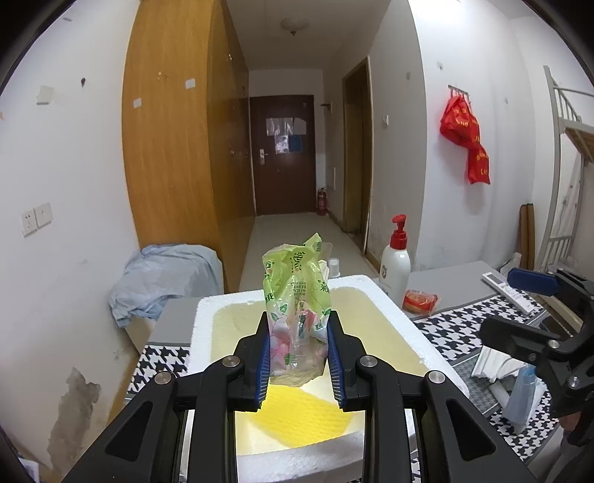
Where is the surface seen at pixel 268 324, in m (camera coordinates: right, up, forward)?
(-0.014, -0.031, 0.103)

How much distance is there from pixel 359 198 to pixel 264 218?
165.2 cm

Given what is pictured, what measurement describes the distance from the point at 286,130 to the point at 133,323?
340.5 cm

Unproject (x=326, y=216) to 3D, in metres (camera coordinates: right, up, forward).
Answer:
(0.446, 0.679, 3.635)

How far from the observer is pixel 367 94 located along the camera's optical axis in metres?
1.691

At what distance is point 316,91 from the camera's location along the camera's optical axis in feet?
9.851

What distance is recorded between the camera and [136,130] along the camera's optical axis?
945mm

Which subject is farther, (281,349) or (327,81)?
(327,81)

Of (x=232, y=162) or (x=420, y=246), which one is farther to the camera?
(x=232, y=162)

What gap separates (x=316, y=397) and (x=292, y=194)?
12.164 ft

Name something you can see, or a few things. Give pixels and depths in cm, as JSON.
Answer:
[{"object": "yellow foam sleeve", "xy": [301, 412], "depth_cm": 22.0}, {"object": "green tissue pack", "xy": [296, 308], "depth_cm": 11.1}]

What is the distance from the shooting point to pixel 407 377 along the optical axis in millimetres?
71

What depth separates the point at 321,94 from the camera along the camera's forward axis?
3.029 meters

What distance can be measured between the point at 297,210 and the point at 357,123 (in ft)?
6.212

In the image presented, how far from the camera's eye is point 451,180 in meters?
1.191

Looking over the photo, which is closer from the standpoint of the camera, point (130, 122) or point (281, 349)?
point (281, 349)

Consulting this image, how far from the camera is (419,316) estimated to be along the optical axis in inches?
15.62

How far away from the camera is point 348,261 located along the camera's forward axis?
88.00 inches
